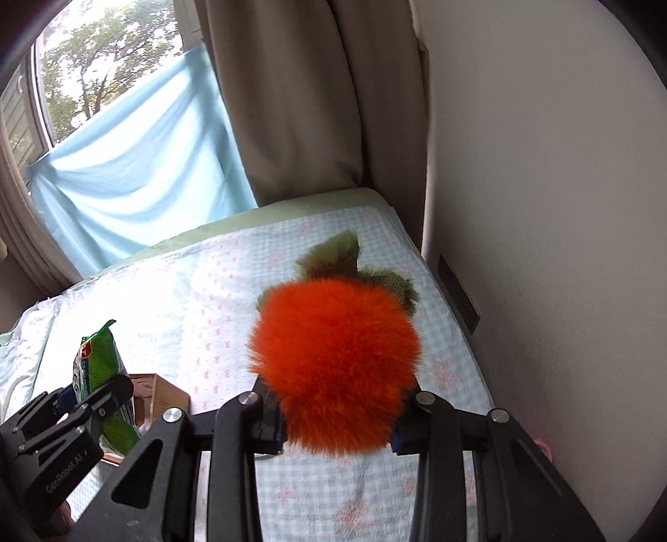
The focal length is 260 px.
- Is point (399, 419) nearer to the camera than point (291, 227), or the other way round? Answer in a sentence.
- Between point (291, 227) and point (399, 419), the lens is nearest to point (399, 419).
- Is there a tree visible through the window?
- Yes, a tree can be seen outside the window.
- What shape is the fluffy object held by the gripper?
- It is roughly round, like a ball.
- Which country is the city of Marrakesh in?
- Morocco
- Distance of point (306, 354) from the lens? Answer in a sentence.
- The range from the camera to point (306, 354) is 0.077 m.
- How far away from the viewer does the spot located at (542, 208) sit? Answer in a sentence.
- The spot located at (542, 208) lies at roughly 0.296 m from the camera.
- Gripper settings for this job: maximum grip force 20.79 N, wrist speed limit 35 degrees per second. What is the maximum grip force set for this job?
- 20.79 N
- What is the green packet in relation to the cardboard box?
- In the box
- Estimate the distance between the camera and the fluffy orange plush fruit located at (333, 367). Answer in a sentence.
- Along the camera's viewing axis, the fluffy orange plush fruit located at (333, 367) is 0.075 m out.
